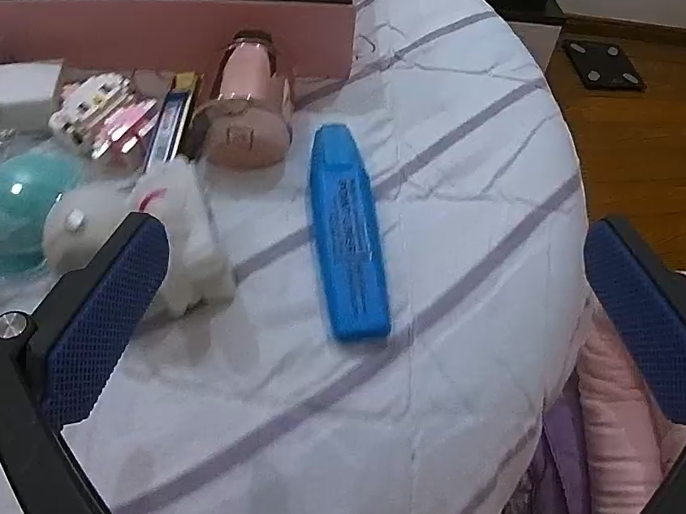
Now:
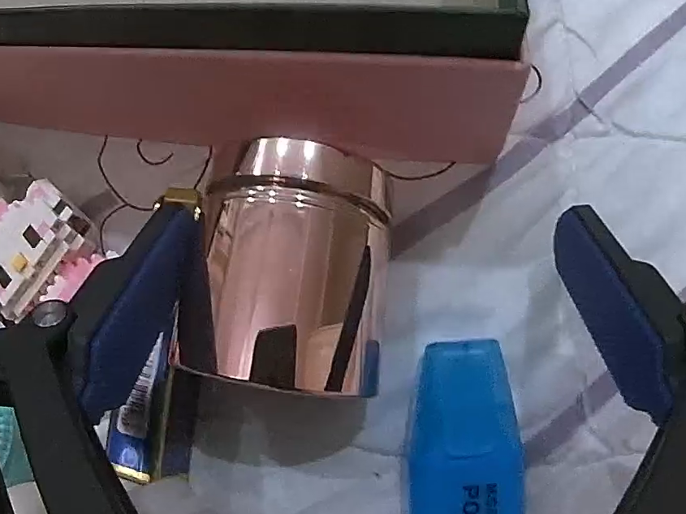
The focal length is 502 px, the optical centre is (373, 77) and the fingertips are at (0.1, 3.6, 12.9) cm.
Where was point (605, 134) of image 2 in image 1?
[408, 68]
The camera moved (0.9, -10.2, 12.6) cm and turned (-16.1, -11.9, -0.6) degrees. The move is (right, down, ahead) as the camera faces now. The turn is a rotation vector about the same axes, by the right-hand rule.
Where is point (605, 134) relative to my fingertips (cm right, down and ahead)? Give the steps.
Same point in image 1: (408, 68)
Lens distortion: large, but it has little effect on this depth
With the camera's turn undone = (408, 68) rotated by (16.1, 11.9, 0.6) degrees = (522, -80)
Shift in y = -80 − 134 = -214 px
Pixels from centre = -80 − 77 = -157 px
Depth = (focal length × move down − pixels from centre × move ahead) ÷ shift = (502 × (-10.2) − (-157) × 12.6) ÷ (-214) = (-5120.4 − (-1978.2)) ÷ (-214) = -3142.2 ÷ (-214) = 14.7 cm
Right of the camera ≈ 7.4 cm
Down from the camera ≈ 1.8 cm
From the fingertips = (right, down, depth) − fingertips = (7.4, 1.8, 14.7) − (0.1, 3.6, 12.9) = (7.3, -1.8, 1.8) cm
Between the fingers? no
